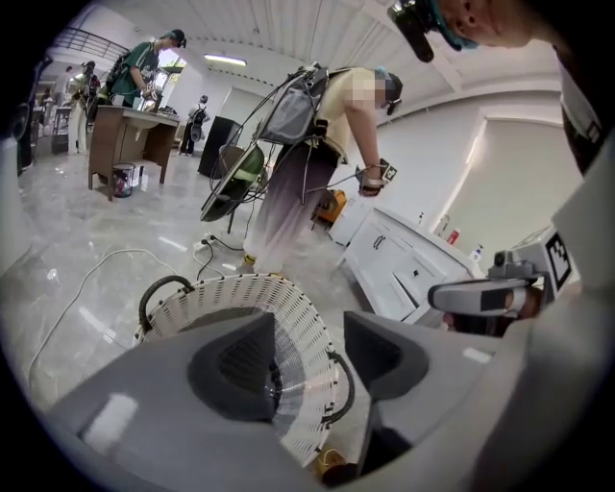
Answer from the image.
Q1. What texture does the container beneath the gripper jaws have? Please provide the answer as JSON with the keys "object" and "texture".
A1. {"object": "basket", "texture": "woven"}

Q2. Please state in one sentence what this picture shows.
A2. The picture shows a fisheye view from a gripper held over a woven basket, with several people wearing equipment in a bright indoor room.

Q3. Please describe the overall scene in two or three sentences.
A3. The scene is a bright indoor space with a glossy pale floor, white cabinets and a desk in the background. Several people are present, and one nearby is leaning over the cabinets while wearing a grey pack with cables. In the foreground, the dark jaws of a gripper are positioned over a light-coloured basket with dark handles.

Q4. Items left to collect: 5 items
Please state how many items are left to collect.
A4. There are 5 items left to collect.

Q5. Which is the more distant of the point at (437, 286) and the backpack at (290, 110)?
A5. backpack at (290, 110)

